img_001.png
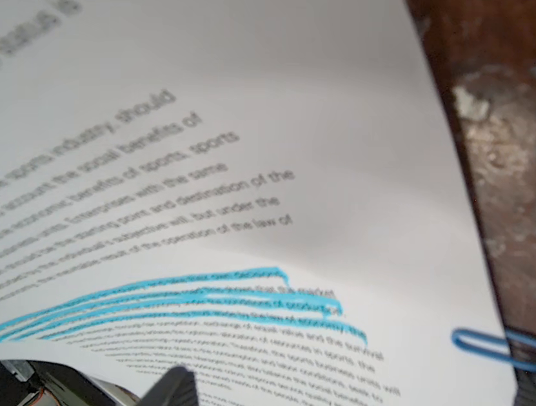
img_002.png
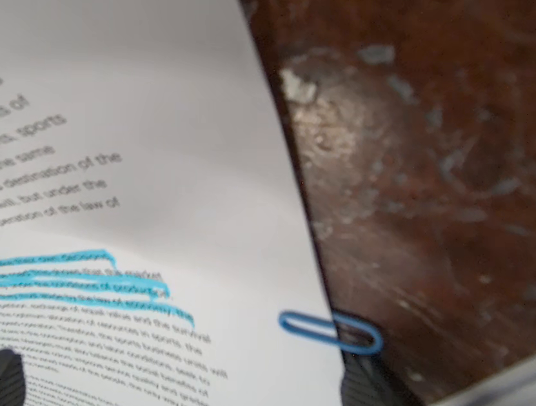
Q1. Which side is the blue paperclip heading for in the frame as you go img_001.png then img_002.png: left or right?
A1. left

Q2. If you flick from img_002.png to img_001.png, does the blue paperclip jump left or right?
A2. right

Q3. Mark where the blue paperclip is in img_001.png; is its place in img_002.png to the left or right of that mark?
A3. left

